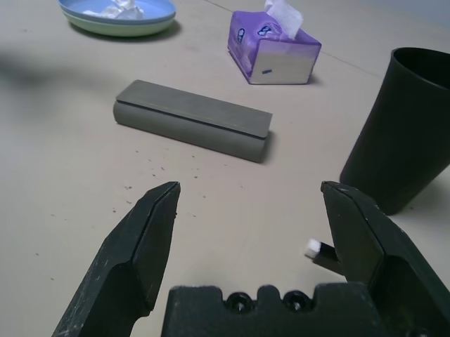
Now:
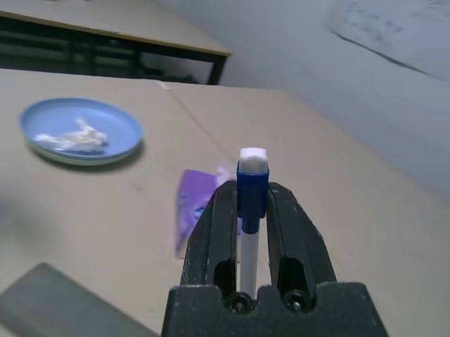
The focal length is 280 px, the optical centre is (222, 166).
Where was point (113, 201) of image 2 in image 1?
[172, 57]
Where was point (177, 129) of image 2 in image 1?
[203, 11]
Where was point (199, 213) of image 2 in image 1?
[263, 32]
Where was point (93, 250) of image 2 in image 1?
[172, 85]
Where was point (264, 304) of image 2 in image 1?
on the gripper
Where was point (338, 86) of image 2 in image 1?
out of view
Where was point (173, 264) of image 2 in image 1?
[248, 90]
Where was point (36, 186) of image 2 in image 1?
[97, 52]
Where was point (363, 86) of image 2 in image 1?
out of view
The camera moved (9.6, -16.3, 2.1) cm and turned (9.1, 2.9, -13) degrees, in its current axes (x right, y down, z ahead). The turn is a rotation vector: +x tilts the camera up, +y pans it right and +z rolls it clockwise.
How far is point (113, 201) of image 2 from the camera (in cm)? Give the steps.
Match in image 1: (172, 57)
Lens distortion: small
Without the rotation = (172, 57) rotated by (-9.1, -2.9, 13) degrees = (180, 95)
Shift in y = 95 - 201 = -106 px
Pixels from centre = 95 - 166 = -71 px
Depth = (focal length * move down - pixels from centre * move ahead) / shift = (280 * (-16.3) - (-71) * 2.1) / (-106) = (-4564 - (-149.1)) / (-106) = -4414.9 / (-106) = 41.6 cm
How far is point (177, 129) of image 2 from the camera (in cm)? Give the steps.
Match in image 1: (203, 11)
Lens distortion: small
Without the rotation = (203, 11) rotated by (-9.1, -2.9, 13) degrees = (219, 63)
Shift in y = 63 - 129 = -66 px
Pixels from centre = 63 - 166 = -103 px
Depth = (focal length * move down - pixels from centre * move ahead) / shift = (280 * (-16.3) - (-103) * 2.1) / (-66) = (-4564 - (-216.3)) / (-66) = -4347.7 / (-66) = 65.9 cm
